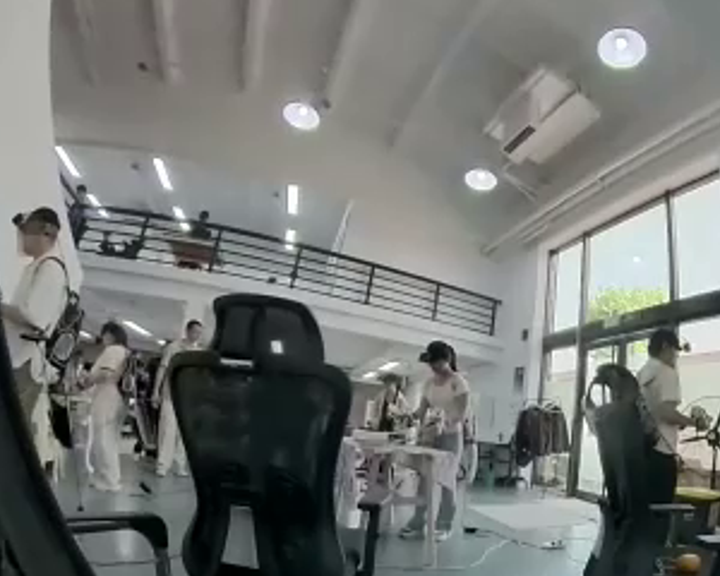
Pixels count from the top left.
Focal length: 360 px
viewer distance to pixel <550, 423>: 4.51m.
viewer distance to pixel <644, 519>: 0.65m.
viewer distance to pixel <406, 452>: 1.98m.
viewer distance to pixel <594, 128>: 4.87m.
viewer distance to pixel <536, 387>: 5.31m.
